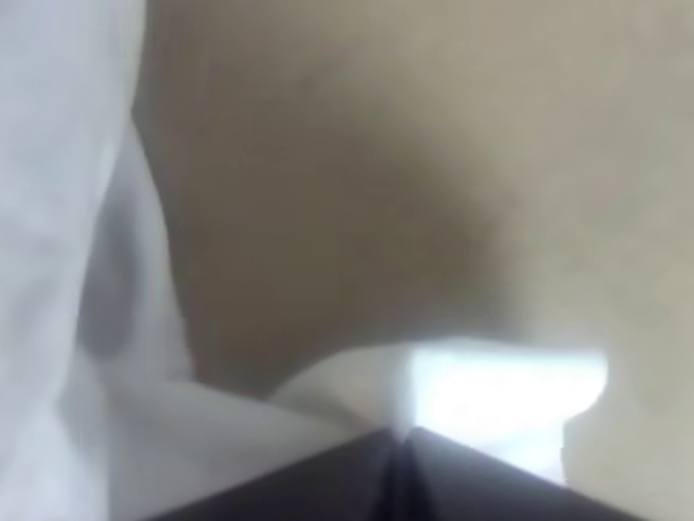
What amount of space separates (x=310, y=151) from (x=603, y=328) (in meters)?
0.073

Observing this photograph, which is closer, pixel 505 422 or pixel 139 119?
pixel 505 422

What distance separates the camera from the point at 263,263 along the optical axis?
6.02 inches

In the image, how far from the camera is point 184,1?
16.2cm

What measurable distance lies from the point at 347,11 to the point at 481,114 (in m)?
0.039

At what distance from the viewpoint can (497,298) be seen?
0.141m

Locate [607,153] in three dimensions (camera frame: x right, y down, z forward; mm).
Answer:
(54, -22, 137)

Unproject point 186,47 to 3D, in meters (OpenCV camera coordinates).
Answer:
(-0.039, -0.051, 0.161)

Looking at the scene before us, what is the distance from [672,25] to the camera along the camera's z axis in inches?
5.31

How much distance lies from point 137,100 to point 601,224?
0.367 ft

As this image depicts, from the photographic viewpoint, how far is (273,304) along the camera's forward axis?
15.2cm

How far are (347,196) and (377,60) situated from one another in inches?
1.22

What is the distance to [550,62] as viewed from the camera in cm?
14.1

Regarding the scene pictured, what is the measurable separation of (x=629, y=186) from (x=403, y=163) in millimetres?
48

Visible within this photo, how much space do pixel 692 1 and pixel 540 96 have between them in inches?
1.69

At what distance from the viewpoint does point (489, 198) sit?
5.61 inches

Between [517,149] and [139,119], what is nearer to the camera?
[517,149]

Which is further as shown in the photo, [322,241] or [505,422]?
[322,241]

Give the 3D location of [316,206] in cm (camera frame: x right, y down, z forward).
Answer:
(-0.7, -1.2, 15.1)

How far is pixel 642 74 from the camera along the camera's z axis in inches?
5.36

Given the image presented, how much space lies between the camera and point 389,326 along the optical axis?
0.146 meters
